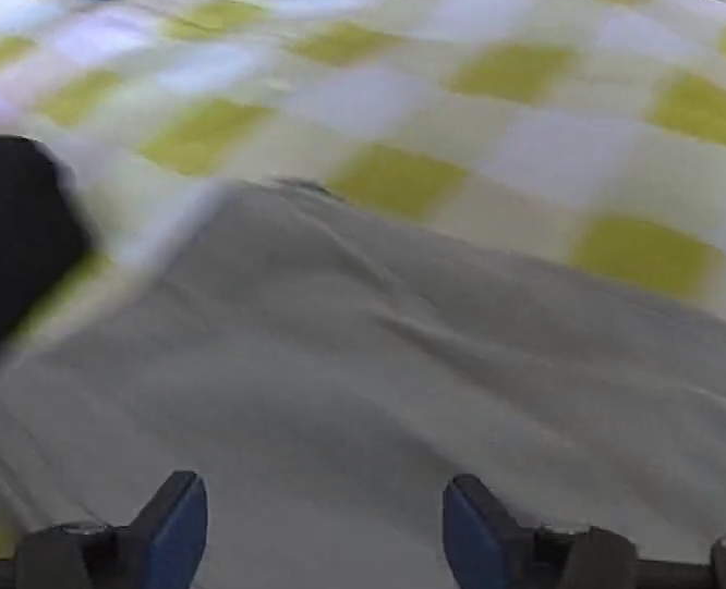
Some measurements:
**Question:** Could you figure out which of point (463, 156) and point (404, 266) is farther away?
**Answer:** Point (463, 156)

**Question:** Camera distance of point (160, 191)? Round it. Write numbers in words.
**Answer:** Fifteen inches

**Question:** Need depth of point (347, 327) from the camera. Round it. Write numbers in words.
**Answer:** Eleven inches

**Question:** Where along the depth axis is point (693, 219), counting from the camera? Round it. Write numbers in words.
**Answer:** Eleven inches

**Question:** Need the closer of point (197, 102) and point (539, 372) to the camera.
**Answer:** Point (539, 372)

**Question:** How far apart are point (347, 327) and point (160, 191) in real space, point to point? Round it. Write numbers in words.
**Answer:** Five inches

